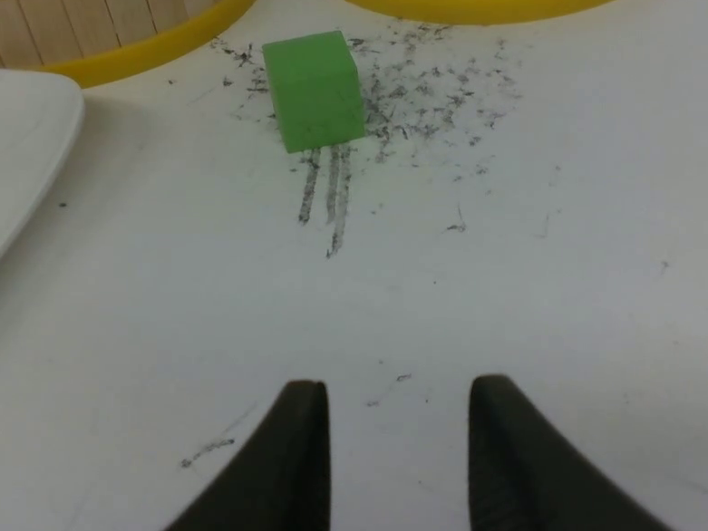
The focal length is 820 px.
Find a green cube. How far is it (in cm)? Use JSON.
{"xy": [311, 68], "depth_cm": 33.5}
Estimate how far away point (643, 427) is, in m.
0.241
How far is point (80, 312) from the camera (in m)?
0.293
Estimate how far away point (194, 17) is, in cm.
40.9
